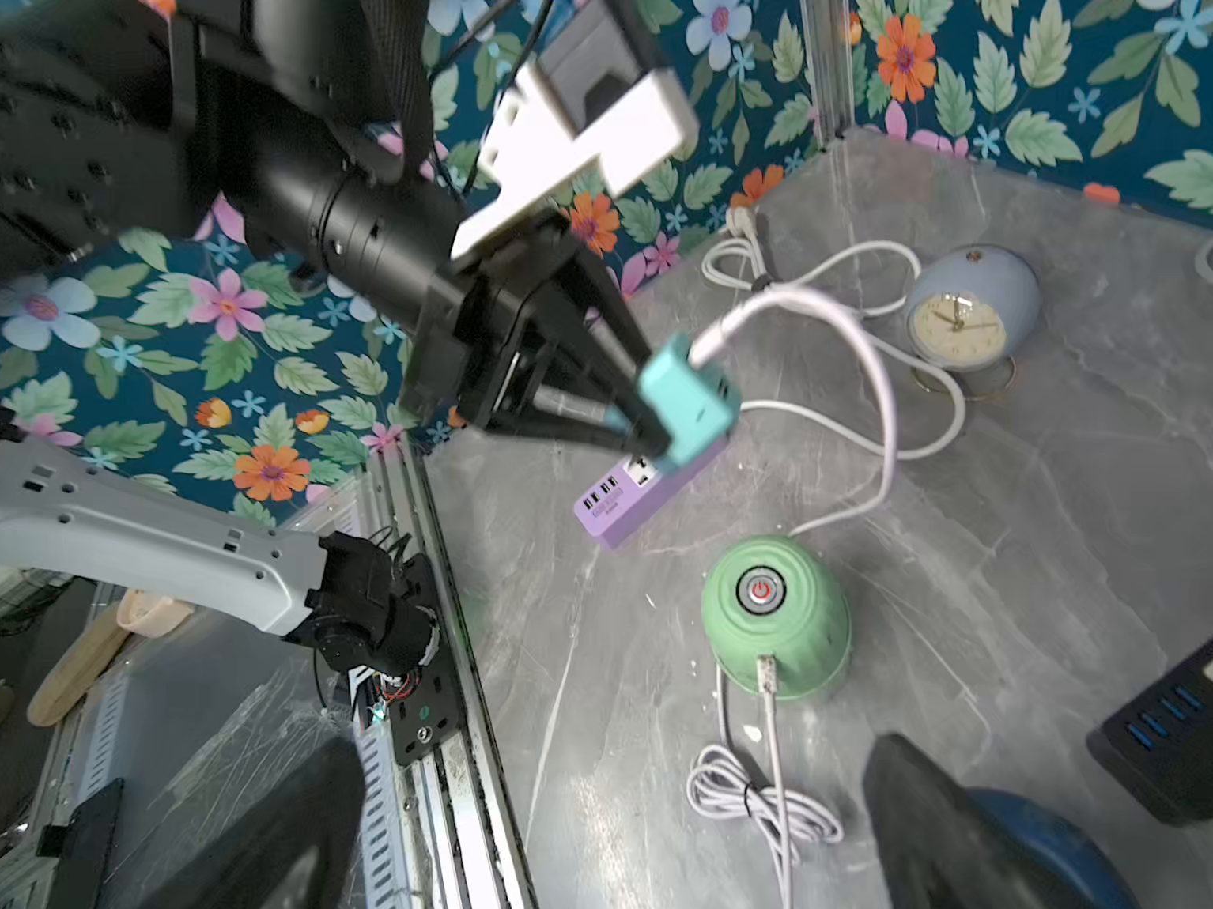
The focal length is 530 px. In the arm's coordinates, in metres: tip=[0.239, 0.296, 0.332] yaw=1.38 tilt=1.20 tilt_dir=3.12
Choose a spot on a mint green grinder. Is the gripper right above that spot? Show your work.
Mint green grinder: at (777, 617)
Going straight down, the gripper lands at: (812, 893)
Gap right in the image ~ 0.020 m (measured parallel to the ground, though from here the point appears left of the landing spot)
Gap up in the image ~ 0.111 m
Image right, in the arm's axes = (cos(yaw), sin(yaw)) = (cos(1.38), sin(1.38)) = (0.190, 0.982)
Image up, in the arm's axes = (-sin(yaw), cos(yaw)) = (-0.982, 0.190)
Move = gap right * image right + gap up * image up = 0.020 * (0.190, 0.982) + 0.111 * (-0.982, 0.190) = (-0.105, 0.041) m
New position = tip + move = (0.239, 0.296) + (-0.105, 0.041) = (0.134, 0.337) m
Distance to move = sqrt((-0.105)**2 + 0.041**2) = 0.113 m
Lined up (within 0.02 m)? 0.113 >= 0.02, so no
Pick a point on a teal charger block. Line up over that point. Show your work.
Teal charger block: at (689, 401)
Going straight down, the gripper lands at: (812, 893)
Gap right in the image ~ 0.015 m (measured parallel to the ground, though from here the point appears left of the landing spot)
Gap up in the image ~ 0.129 m
Image right, in the arm's axes = (cos(yaw), sin(yaw)) = (cos(1.38), sin(1.38)) = (0.190, 0.982)
Image up, in the arm's axes = (-sin(yaw), cos(yaw)) = (-0.982, 0.190)
Move = gap right * image right + gap up * image up = 0.015 * (0.190, 0.982) + 0.129 * (-0.982, 0.190) = (-0.124, 0.039) m
New position = tip + move = (0.239, 0.296) + (-0.124, 0.039) = (0.115, 0.335) m
Distance to move = sqrt((-0.124)**2 + 0.039**2) = 0.130 m
Lined up before the move (within 0.02 m)? 0.130 >= 0.02, so no
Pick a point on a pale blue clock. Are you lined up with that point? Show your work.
Pale blue clock: at (965, 316)
Going straight down, the gripper lands at: (812, 893)
Gap right in the image ~ 0.195 m
Gap up in the image ~ 0.316 m
Image right, in the arm's axes = (cos(yaw), sin(yaw)) = (cos(1.38), sin(1.38)) = (0.190, 0.982)
Image up, in the arm's axes = (-sin(yaw), cos(yaw)) = (-0.982, 0.190)
Move = gap right * image right + gap up * image up = 0.195 * (0.190, 0.982) + 0.316 * (-0.982, 0.190) = (-0.273, 0.252) m
New position = tip + move = (0.239, 0.296) + (-0.273, 0.252) = (-0.034, 0.548) m
Distance to move = sqrt((-0.273)**2 + 0.252**2) = 0.372 m
Lined up (within 0.02 m)? 0.372 >= 0.02, so no
